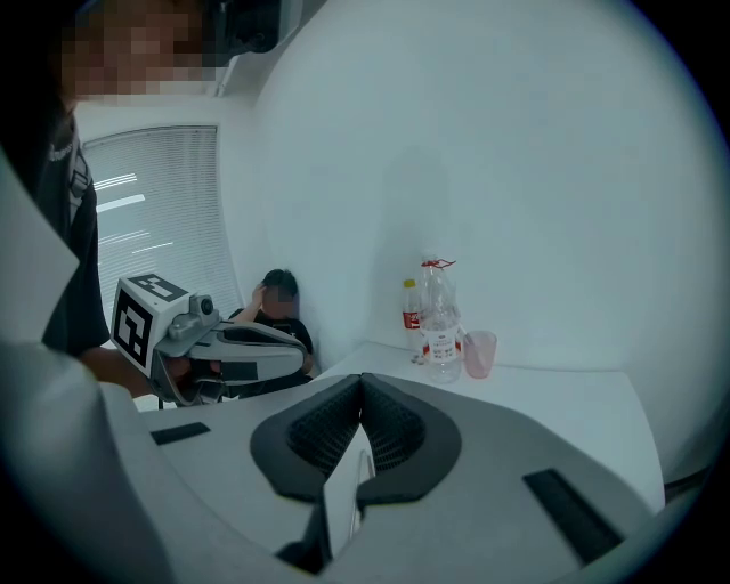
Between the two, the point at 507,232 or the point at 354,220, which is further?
the point at 354,220

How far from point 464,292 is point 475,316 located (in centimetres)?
6.1

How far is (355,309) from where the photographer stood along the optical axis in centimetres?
57.2

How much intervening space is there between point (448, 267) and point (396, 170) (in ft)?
0.91

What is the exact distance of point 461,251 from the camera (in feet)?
1.15

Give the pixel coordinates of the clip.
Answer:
(363, 463)

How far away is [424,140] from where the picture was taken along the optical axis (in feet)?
1.06

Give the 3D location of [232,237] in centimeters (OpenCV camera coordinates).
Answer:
(-94.2, -36.8, 103.1)

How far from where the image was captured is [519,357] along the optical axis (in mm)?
301

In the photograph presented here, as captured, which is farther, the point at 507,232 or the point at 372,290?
the point at 372,290

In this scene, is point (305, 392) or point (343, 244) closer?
point (305, 392)

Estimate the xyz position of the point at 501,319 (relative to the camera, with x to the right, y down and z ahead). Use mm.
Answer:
(304, 68, 321)

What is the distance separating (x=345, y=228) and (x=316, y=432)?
0.54 meters

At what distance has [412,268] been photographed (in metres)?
0.44

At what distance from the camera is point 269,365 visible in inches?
5.26

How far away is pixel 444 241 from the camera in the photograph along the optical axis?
14.49 inches

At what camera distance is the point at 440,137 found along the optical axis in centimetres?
30.4

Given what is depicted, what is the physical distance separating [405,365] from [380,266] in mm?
288
